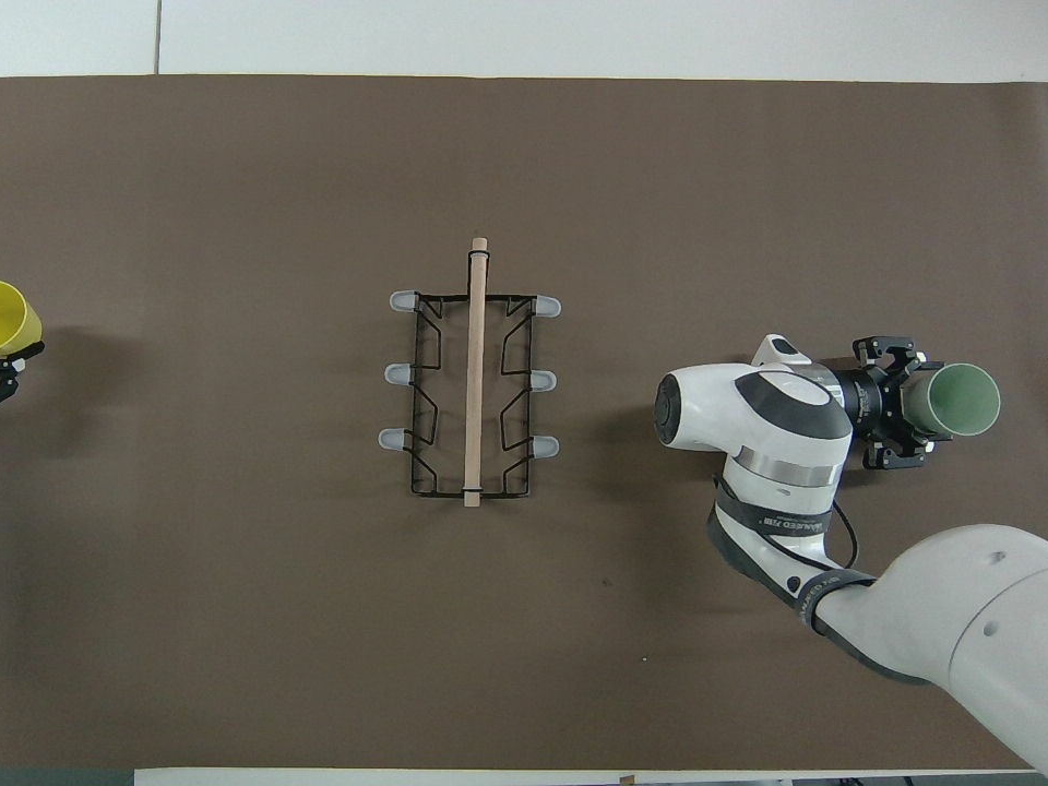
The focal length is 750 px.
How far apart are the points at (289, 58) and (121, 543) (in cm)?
60.2
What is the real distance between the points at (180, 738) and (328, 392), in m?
0.408
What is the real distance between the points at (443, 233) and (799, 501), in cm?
48.5
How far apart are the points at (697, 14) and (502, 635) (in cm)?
77.6
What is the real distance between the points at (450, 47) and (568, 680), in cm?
75.4
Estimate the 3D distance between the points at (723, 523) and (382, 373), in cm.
39.9
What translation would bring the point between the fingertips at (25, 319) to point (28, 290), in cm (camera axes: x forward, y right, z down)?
8.1, -4.4, -4.1
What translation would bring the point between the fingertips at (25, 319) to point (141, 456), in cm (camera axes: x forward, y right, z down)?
5.3, 10.0, 15.0
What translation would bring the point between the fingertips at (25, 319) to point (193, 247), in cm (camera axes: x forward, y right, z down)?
8.6, 14.7, -9.3
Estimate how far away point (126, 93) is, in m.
0.893
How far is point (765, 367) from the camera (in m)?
0.750
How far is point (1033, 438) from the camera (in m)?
0.848
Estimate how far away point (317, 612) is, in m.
0.833
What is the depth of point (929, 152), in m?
0.887
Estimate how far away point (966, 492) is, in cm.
84.4
